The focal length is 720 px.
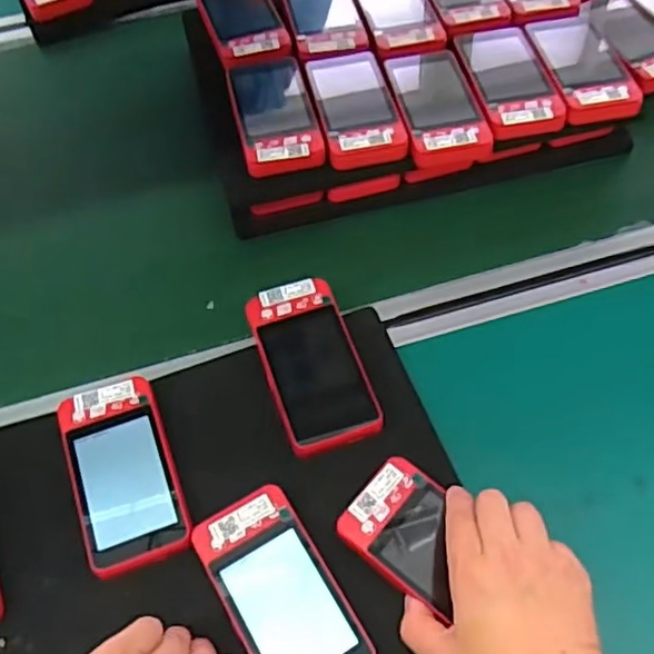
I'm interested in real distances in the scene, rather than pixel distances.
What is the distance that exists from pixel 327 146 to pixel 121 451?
0.883ft

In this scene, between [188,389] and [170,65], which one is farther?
[170,65]

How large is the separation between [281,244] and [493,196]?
180 mm

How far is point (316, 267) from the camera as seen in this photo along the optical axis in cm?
56.4

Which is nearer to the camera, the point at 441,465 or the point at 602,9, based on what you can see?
the point at 441,465

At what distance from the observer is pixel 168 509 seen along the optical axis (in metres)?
0.439

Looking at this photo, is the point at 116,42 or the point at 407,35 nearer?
the point at 407,35

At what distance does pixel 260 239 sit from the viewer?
57.7 centimetres

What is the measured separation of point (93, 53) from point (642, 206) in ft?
1.772

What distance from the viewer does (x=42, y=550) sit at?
1.460 ft

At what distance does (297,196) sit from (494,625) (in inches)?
13.57

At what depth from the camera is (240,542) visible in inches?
16.80

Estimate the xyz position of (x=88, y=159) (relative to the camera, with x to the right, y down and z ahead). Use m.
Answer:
(-0.237, -0.166, 0.706)

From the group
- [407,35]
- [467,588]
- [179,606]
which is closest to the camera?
[467,588]

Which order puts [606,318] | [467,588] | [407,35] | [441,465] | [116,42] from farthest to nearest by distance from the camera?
1. [116,42]
2. [407,35]
3. [606,318]
4. [441,465]
5. [467,588]

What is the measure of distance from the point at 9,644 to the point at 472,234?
1.425ft

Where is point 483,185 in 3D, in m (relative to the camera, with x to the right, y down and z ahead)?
(0.130, -0.118, 0.596)

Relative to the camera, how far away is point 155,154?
728 mm

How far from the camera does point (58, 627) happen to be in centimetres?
42.0

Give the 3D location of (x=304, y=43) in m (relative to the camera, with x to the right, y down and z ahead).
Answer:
(-0.019, -0.240, 0.605)

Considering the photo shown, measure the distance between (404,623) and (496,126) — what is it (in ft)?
1.189

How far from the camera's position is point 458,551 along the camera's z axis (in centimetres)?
38.5

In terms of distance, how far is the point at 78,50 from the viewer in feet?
2.340
